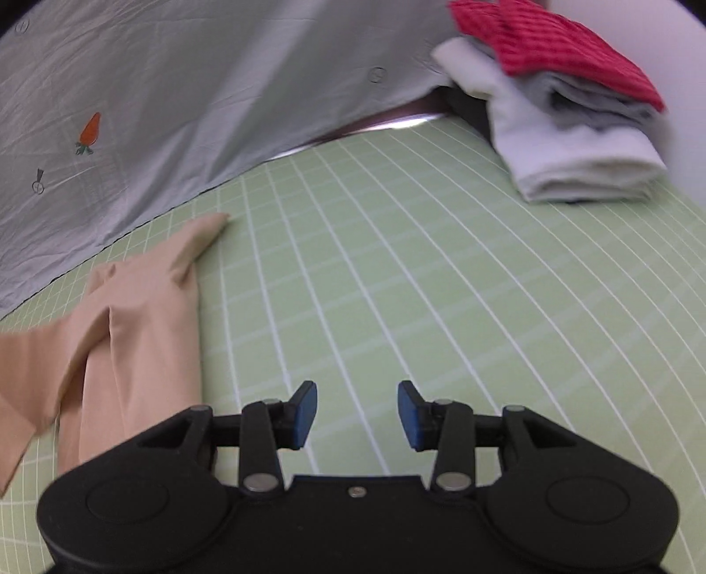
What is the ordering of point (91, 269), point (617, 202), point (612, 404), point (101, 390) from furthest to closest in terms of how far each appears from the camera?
point (91, 269) → point (617, 202) → point (101, 390) → point (612, 404)

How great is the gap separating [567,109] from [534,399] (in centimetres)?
29.9

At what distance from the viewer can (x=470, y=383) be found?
19.5cm

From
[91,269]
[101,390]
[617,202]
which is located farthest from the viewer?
[91,269]

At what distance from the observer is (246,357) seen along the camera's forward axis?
0.756 feet

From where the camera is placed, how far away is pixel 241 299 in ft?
0.88

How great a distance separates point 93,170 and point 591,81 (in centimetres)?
65.9

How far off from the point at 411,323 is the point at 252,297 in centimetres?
13.5

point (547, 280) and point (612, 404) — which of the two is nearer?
point (612, 404)

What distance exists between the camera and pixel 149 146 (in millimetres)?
360

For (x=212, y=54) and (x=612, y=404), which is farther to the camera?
(x=212, y=54)

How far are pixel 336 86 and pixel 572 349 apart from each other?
0.44 metres

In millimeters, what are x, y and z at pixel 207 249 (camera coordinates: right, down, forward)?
(-166, -61, 325)

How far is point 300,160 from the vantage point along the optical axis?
42.9cm

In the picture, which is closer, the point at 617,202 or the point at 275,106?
the point at 617,202

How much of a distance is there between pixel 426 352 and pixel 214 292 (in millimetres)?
195

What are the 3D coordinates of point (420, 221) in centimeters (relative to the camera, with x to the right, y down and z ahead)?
(5.7, -7.9, 30.1)

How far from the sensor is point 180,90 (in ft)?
1.06

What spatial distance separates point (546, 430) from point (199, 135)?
0.50m

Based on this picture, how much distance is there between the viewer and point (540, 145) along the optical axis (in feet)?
0.93

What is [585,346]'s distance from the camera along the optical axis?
19.4 centimetres

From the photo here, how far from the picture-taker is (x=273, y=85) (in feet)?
1.19

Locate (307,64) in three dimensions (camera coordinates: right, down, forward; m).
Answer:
(-0.072, -0.330, 0.358)
